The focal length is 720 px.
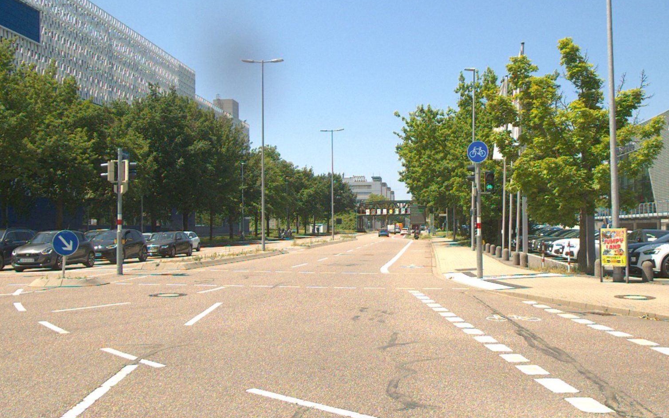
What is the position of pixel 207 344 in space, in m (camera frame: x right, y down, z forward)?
(-1.61, 1.63, 9.15)

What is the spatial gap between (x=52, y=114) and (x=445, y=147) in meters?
27.4

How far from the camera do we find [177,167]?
73490mm

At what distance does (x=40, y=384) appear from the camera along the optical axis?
690cm

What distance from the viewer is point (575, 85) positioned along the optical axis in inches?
839

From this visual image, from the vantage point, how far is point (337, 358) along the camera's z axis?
26.5 feet

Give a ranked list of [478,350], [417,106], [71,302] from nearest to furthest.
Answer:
[478,350]
[71,302]
[417,106]

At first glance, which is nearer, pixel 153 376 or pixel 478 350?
pixel 153 376

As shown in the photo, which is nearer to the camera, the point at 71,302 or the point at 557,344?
the point at 557,344

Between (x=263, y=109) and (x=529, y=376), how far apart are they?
112ft

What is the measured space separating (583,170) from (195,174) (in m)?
59.6

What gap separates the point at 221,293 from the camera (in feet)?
52.1

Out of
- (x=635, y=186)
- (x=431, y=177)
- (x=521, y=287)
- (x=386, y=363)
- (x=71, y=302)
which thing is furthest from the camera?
(x=431, y=177)

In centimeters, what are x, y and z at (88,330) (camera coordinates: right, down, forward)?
(-346, 164, 1026)

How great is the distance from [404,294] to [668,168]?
2297 inches

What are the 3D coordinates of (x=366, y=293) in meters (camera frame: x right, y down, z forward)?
(0.71, 1.80, 15.87)

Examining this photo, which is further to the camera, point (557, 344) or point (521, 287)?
point (521, 287)

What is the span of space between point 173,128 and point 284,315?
69.5 meters

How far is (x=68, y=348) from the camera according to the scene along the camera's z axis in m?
8.89

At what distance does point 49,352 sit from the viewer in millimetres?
8582

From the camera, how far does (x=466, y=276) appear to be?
20680 mm

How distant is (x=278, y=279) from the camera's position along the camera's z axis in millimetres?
20126

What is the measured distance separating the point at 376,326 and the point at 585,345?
10.2ft
